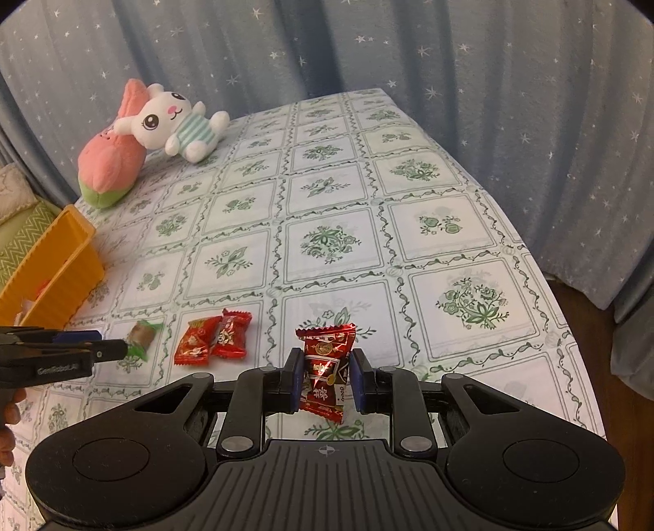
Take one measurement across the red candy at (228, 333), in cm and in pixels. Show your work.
Real span ≈ 2.2 cm
Opposite edges: (216, 332), (245, 336)
Span in pixels = √((245 - 216)² + (336 - 332)²) = 29 px
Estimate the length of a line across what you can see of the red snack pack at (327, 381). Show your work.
Real span ≈ 4.5 cm
Opposite edges: (325, 327), (330, 420)
Span in pixels = √((330 - 325)² + (420 - 327)²) = 93 px
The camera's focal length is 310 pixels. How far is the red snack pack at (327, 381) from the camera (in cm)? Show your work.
Distance = focal length · real span / span in pixels = 310 · 4.5 / 93 = 15.0 cm
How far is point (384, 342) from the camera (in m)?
0.202
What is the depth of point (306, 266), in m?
0.262
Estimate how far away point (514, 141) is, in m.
0.570
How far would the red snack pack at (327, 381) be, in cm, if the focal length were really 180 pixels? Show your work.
Distance = focal length · real span / span in pixels = 180 · 4.5 / 93 = 8.7 cm
